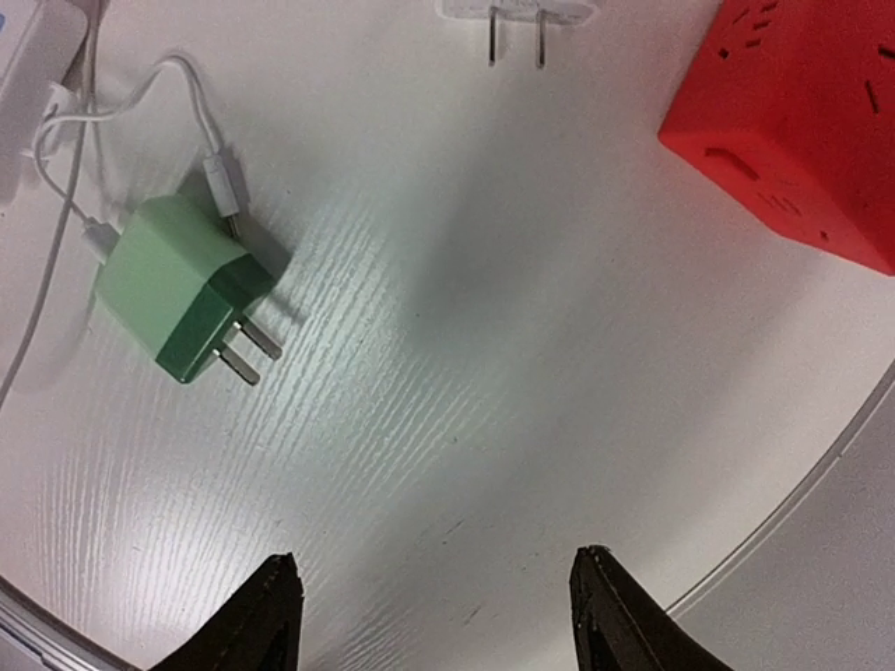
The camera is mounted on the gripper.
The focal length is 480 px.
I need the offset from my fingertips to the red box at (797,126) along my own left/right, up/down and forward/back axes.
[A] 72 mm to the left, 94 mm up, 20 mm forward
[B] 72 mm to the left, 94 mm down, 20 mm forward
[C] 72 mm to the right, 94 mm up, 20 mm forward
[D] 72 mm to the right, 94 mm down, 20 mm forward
[C] 72 mm to the right, 94 mm up, 20 mm forward
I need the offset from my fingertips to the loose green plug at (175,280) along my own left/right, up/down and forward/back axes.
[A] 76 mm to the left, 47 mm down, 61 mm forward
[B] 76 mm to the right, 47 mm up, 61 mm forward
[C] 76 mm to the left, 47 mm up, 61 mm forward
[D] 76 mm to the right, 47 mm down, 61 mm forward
[C] 76 mm to the left, 47 mm up, 61 mm forward
